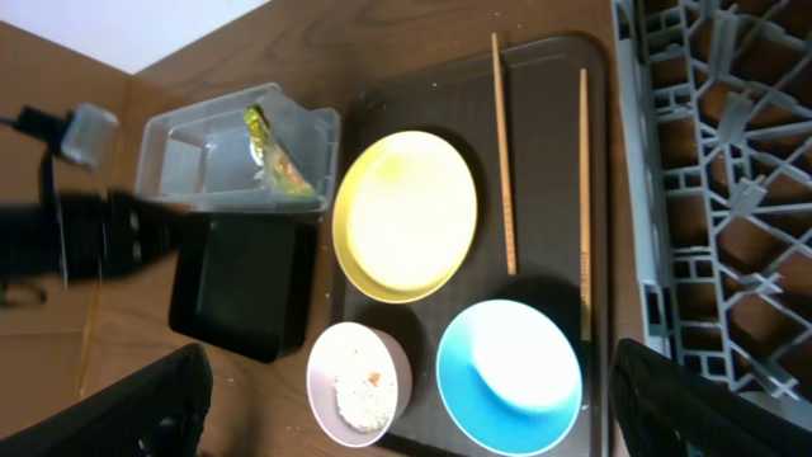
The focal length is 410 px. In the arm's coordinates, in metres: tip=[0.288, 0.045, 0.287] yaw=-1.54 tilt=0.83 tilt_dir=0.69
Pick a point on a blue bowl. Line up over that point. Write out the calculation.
Blue bowl: pixel (509, 370)
Where the gripper would land: (604, 328)
Gap right in the picture ≈ -0.081 m
Gap up in the picture ≈ -0.040 m
Picture right, in the arm's axes = (cos(yaw), sin(yaw)) = (cos(-1.54), sin(-1.54)) = (0.031, -1.000)
Picture up, in the arm's axes = (-sin(yaw), cos(yaw)) = (1.000, 0.031)
Move = gap right × picture right + gap up × picture up = -0.081 × (0.031, -1.000) + (-0.040) × (1.000, 0.031) = (-0.043, 0.080) m
New position = tip + move = (0.288, 0.045) + (-0.043, 0.080) = (0.245, 0.125) m
Length of the move = √((-0.043)² + 0.080²) = 0.091 m
Already lined up (within 0.02 m)? 0.091 ≥ 0.02, so no
